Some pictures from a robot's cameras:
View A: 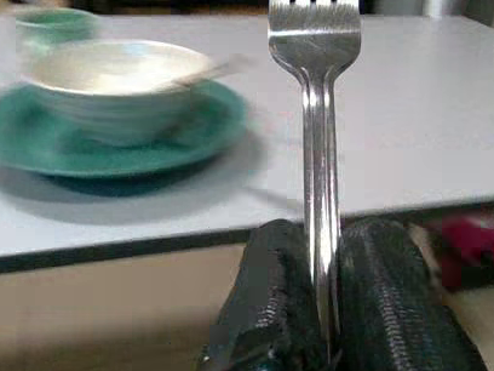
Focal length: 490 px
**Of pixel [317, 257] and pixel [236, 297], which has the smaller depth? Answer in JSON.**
{"answer": "pixel [236, 297]"}

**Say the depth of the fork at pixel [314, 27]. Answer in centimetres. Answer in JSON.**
{"answer_cm": 12.6}

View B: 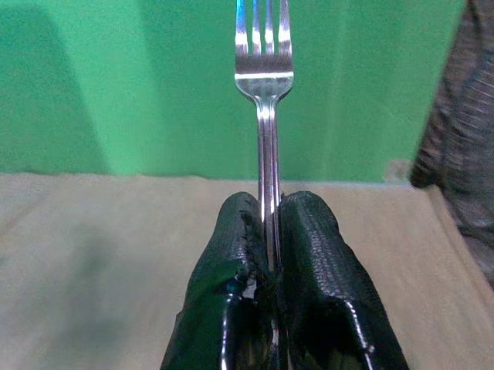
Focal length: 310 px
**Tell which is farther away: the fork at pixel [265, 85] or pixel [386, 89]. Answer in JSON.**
{"answer": "pixel [386, 89]"}

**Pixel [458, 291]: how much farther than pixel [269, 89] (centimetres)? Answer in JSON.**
{"answer_cm": 13.0}

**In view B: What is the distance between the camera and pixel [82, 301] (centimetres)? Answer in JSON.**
{"answer_cm": 26.7}

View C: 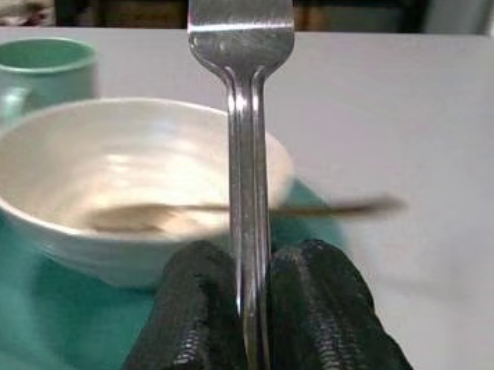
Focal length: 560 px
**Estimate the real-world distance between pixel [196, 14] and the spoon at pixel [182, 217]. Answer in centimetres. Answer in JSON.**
{"answer_cm": 18.5}

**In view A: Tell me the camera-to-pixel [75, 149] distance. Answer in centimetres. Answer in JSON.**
{"answer_cm": 41.9}

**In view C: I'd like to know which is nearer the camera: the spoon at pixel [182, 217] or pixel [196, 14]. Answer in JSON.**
{"answer": "pixel [196, 14]"}

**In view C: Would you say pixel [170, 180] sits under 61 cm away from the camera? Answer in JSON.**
{"answer": true}

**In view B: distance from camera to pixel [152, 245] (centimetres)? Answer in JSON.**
{"answer_cm": 31.4}

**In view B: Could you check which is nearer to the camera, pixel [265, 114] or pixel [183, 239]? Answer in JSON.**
{"answer": "pixel [265, 114]"}

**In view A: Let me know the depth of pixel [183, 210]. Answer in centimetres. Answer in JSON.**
{"answer_cm": 36.1}

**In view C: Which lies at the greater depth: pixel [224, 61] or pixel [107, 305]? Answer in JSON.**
{"answer": "pixel [107, 305]"}

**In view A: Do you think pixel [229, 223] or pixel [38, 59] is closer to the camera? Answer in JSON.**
{"answer": "pixel [229, 223]"}

